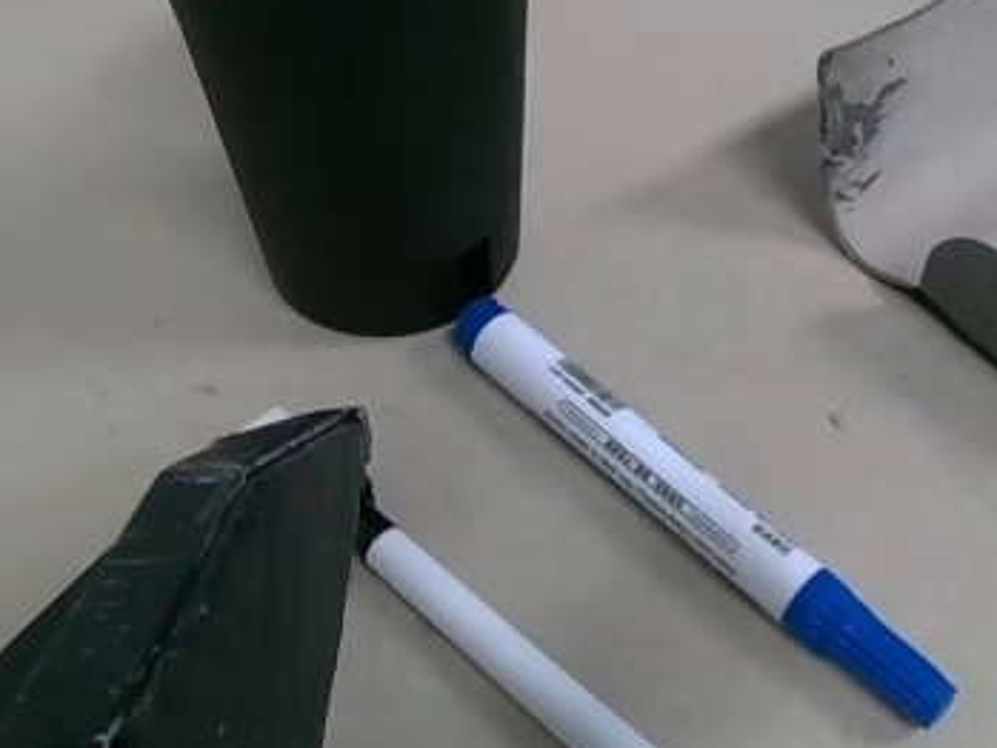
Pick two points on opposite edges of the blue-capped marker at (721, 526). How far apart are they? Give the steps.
True size: about 12.0 cm
Endpoints: (466, 309), (940, 713)
Size in the image = sqrt((940 - 466)^2 + (713 - 309)^2) = 623 px
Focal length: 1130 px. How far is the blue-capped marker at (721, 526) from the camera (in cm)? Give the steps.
Depth = focal length * true size / size in the image = 1130 * 12.0 / 623 = 21.8 cm
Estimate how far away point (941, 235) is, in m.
0.269
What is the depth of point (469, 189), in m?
0.227
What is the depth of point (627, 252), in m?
0.266
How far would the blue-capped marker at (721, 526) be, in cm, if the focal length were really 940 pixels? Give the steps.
Depth = focal length * true size / size in the image = 940 * 12.0 / 623 = 18.1 cm
